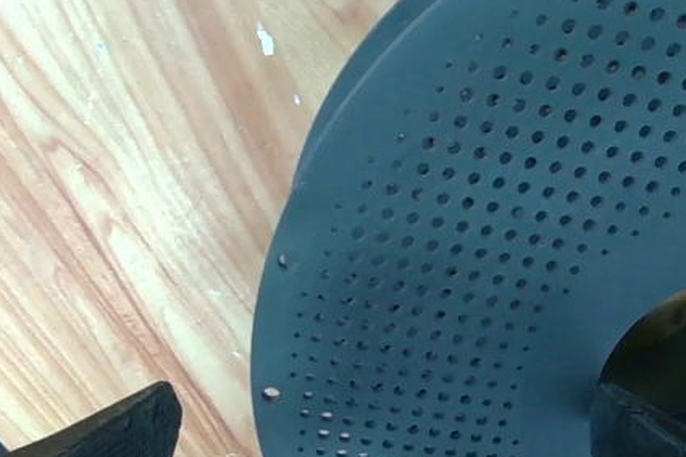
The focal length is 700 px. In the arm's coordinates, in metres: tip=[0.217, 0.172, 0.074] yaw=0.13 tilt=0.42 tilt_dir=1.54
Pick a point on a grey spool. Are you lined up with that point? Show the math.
Grey spool: at (664, 110)
Spot straight below the gripper: (385, 400)
Error right in the image ~ 0.049 m
Error up in the image ~ 0.061 m
Image right, in the arm's axes = (cos(yaw), sin(yaw)) = (cos(0.13), sin(0.13)) = (0.992, 0.130)
Image up, in the arm's axes = (-sin(yaw), cos(yaw)) = (-0.130, 0.992)
Move = error right * image right + error up * image up = 0.049 * (0.992, 0.130) + 0.061 * (-0.130, 0.992) = (0.041, 0.067) m
Target = tip + move = (0.217, 0.172) + (0.041, 0.067) = (0.258, 0.239) m
Length of the move = sqrt(0.041**2 + 0.067**2) = 0.079 m
Lined up (within 0.02 m)? 0.079 >= 0.02, so no
